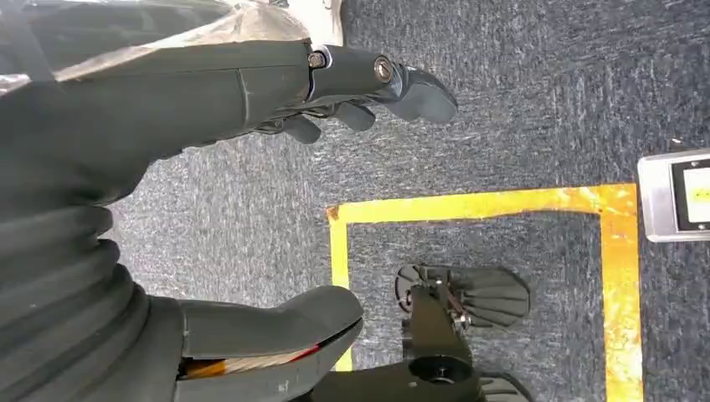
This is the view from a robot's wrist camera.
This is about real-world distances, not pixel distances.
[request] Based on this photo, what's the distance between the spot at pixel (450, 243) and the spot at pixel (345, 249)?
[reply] 23.5 cm
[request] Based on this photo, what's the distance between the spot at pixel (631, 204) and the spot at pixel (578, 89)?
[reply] 18.6 cm
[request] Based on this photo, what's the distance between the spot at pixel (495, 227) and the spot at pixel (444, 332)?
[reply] 29.3 cm
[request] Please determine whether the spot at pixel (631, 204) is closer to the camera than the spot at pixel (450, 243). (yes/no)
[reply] yes
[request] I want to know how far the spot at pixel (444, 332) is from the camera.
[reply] 36.3 cm
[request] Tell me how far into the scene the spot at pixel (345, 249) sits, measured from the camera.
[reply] 77.3 cm
